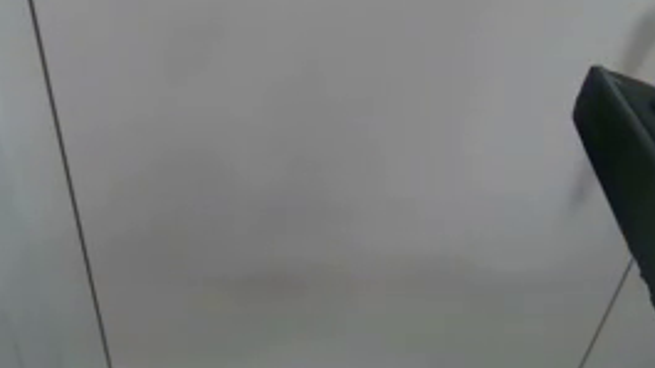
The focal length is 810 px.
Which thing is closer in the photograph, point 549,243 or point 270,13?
point 270,13

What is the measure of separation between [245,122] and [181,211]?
3.12 inches

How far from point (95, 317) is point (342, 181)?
0.208 meters

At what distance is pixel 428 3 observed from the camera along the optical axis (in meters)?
0.403

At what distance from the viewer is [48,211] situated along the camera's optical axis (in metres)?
0.464

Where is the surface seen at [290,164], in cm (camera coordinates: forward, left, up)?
(46.9, 2.3, 1.2)

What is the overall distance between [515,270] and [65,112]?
0.334 meters

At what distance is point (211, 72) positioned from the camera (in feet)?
1.345

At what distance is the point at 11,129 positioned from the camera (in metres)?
0.412

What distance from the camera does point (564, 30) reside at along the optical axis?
1.413ft

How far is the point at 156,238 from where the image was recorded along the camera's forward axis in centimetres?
49.7

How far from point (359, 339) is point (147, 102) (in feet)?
0.944

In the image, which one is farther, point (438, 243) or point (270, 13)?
point (438, 243)

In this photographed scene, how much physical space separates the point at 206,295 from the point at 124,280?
5.9 cm

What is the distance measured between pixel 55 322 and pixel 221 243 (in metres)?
0.147

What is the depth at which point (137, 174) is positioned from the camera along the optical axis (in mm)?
452

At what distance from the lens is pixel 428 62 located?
43.1 centimetres

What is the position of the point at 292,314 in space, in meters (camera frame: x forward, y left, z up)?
(0.586, 0.027, -0.094)

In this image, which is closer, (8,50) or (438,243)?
(8,50)

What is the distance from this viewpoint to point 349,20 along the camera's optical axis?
0.402 m

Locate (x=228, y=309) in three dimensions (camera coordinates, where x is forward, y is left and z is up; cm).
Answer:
(56.9, 7.1, -8.9)
